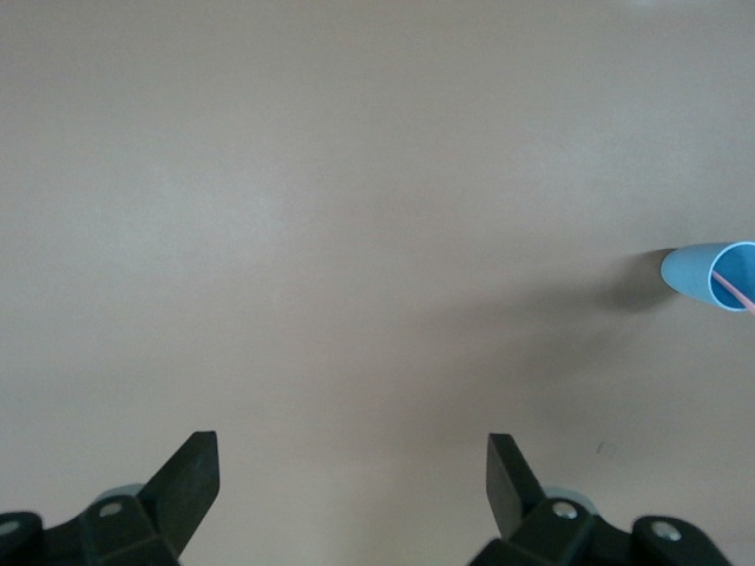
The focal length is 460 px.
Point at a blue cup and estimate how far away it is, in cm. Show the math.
Location: (702, 275)
Endpoints: (707, 244), (707, 302)
Size in pixels = 302 - 244 = 58 px
Actual size ≈ 6.9 cm
Depth = focal length · actual size / size in pixels = 460 · 6.9 / 58 = 54.7 cm
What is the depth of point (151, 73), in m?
0.557
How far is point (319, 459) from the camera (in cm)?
62.5
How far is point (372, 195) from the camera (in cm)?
58.2
